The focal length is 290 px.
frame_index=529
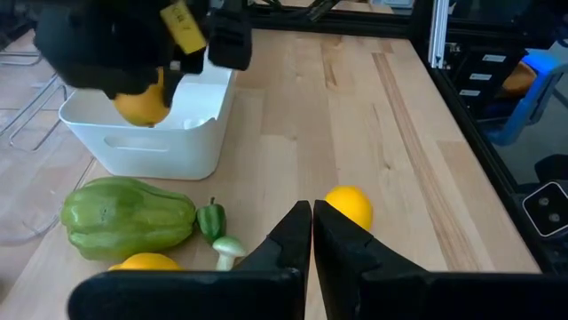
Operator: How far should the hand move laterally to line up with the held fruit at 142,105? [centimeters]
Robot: left by 14.2 centimetres
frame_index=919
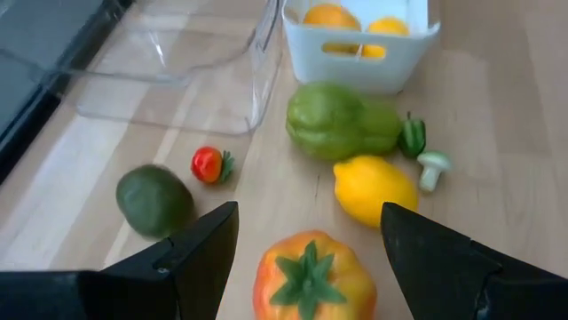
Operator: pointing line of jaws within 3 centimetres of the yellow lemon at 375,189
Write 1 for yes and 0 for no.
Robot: 0
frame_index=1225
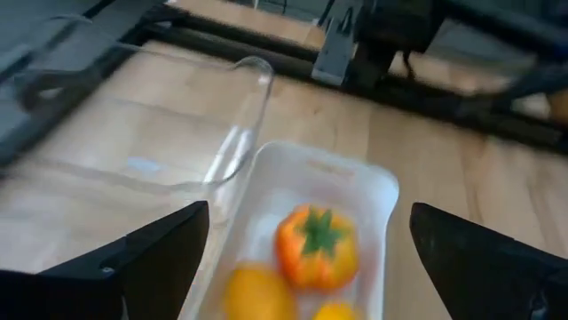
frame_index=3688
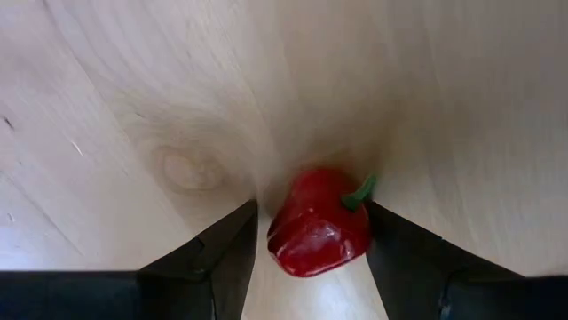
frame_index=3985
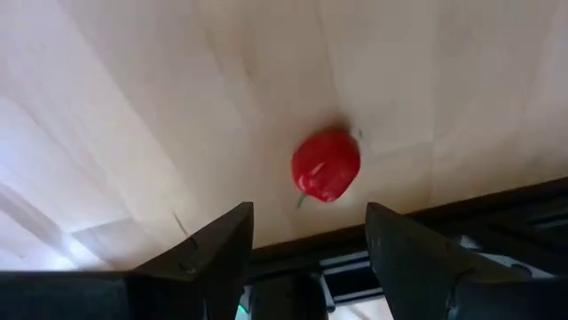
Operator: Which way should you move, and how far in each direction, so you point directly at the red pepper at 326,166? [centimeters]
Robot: right by 0.9 centimetres and up by 0.7 centimetres
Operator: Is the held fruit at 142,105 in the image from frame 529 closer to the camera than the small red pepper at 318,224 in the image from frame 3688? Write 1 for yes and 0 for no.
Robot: 0
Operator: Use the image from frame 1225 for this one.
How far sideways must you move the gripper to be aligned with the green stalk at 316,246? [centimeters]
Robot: right by 1.5 centimetres
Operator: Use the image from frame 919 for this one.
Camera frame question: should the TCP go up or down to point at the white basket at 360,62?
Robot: up
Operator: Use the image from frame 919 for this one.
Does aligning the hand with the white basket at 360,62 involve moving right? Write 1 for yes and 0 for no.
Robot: 1
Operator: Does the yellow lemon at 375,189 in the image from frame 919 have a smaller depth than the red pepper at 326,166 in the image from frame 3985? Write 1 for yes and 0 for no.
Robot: 0
